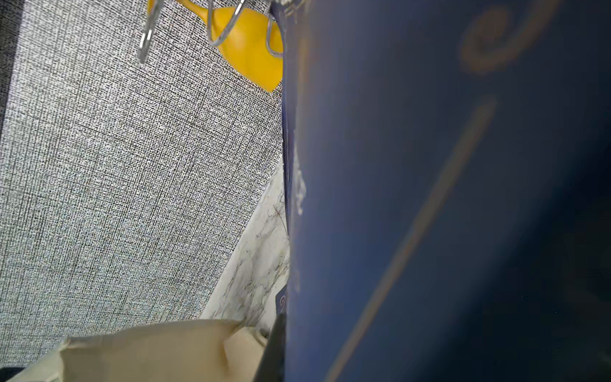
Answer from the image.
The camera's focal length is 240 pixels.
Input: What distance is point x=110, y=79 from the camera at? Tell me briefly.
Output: About 41.9 cm from the camera.
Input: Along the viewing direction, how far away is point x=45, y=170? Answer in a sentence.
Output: I'd say 44.8 cm.
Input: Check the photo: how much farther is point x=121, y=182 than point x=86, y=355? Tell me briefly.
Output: 31.5 cm farther.
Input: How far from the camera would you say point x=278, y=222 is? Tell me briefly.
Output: 43.4 cm.
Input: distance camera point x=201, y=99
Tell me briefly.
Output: Approximately 47.7 cm.
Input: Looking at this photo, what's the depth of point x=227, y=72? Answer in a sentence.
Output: Its depth is about 47.2 cm.
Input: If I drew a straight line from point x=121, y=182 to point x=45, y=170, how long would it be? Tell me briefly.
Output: 11.9 cm
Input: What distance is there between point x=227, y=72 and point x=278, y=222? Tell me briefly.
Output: Straight line: 29.0 cm.
